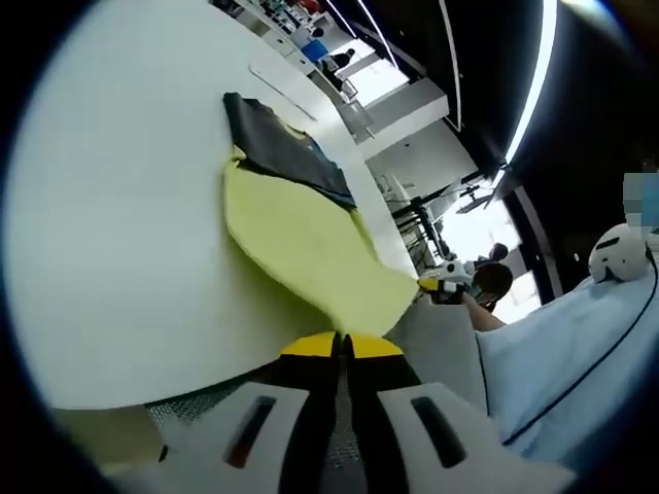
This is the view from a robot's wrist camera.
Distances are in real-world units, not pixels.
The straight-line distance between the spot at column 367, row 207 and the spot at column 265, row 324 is 52 centimeters.
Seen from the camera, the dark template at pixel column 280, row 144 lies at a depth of 31 centimeters.
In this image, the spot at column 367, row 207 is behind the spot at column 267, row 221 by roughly 44 centimeters.
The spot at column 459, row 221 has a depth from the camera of 415 centimeters.
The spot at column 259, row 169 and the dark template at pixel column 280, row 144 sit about 9 centimeters from each other.
